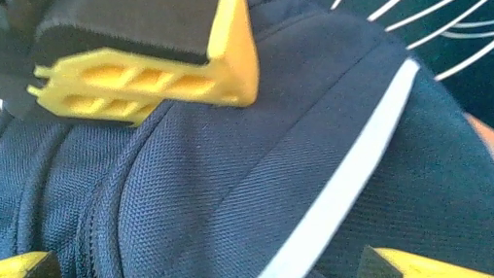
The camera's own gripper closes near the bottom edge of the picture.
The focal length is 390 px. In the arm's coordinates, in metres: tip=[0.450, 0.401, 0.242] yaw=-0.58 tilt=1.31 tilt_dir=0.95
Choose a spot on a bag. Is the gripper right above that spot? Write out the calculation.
Bag: at (188, 223)
Where the gripper would land: (210, 272)
Error right in the image: about -0.007 m
Error up in the image: about 0.010 m
Image right, in the arm's axes = (cos(yaw), sin(yaw)) = (cos(-0.58), sin(-0.58)) = (0.836, -0.548)
Image up, in the arm's axes = (-sin(yaw), cos(yaw)) = (0.548, 0.836)
Move = error right * image right + error up * image up = -0.007 * (0.836, -0.548) + 0.010 * (0.548, 0.836) = (0.000, 0.012) m
Target = tip + move = (0.450, 0.401) + (0.000, 0.012) = (0.450, 0.413) m
Distance to move = sqrt(0.000^2 + 0.012^2) = 0.012 m
Lined up (within 0.02 m)? 0.012 < 0.02, so yes
